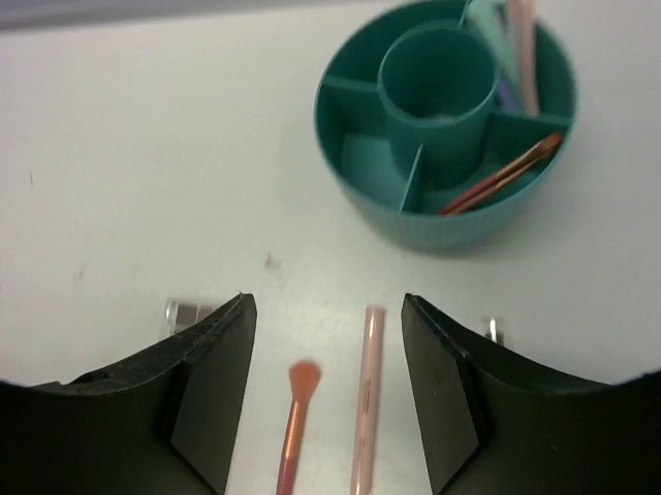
- To move the teal cup seen at column 454, row 222 toward the frame edge it is already nearest, should the wrist yaw right or left?
- left
- Splitting the image down the middle, would the right piece hold less or more of the teal cup seen at column 454, row 222 than the left piece?
- more
